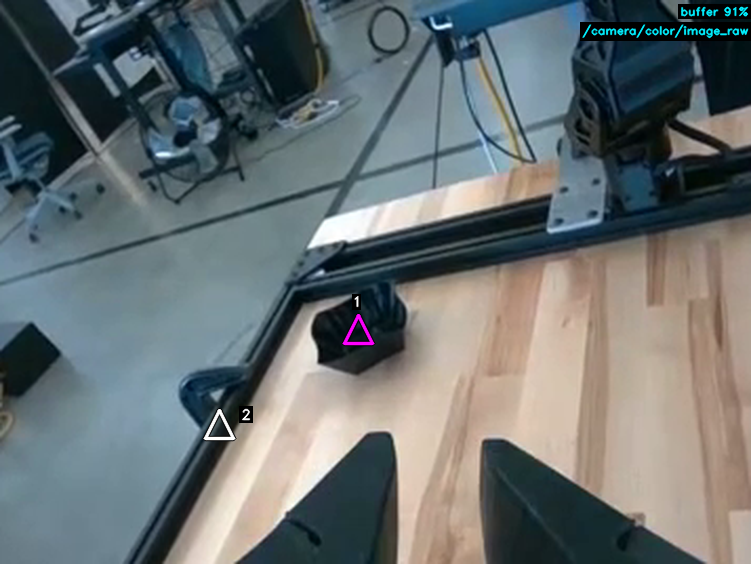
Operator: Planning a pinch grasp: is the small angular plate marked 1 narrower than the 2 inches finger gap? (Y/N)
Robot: N
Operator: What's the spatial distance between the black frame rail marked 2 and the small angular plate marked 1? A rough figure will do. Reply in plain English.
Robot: Around 6 inches.
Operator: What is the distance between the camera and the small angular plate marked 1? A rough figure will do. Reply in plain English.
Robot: Roughly 24 inches from the viewpoint.
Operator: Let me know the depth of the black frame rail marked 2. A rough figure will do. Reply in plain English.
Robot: It's roughly 24 inches from the lens.
